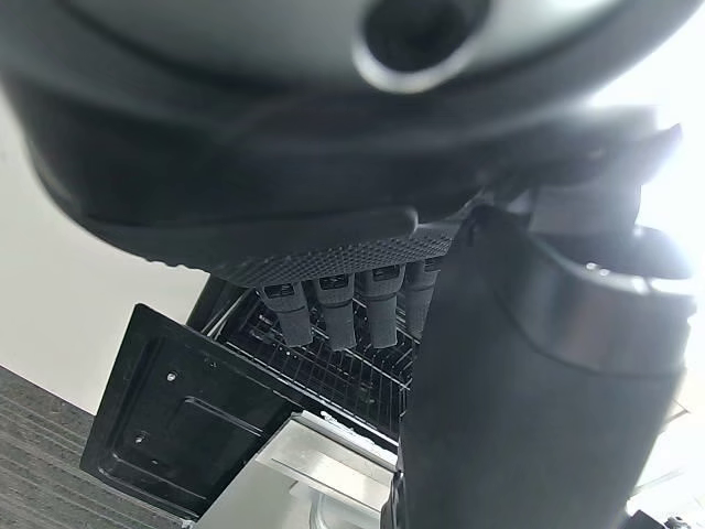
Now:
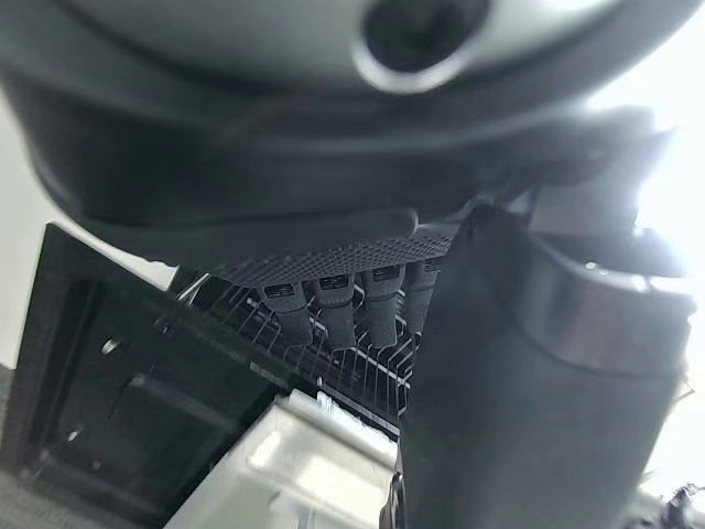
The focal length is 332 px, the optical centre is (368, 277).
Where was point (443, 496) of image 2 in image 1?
on the gripper
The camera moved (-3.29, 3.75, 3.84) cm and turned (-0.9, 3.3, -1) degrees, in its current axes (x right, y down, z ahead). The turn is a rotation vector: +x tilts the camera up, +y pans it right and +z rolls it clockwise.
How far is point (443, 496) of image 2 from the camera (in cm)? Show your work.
In image 1: it moves with the camera, so can't triangulate
Depth by eye ≈ 8.1 cm
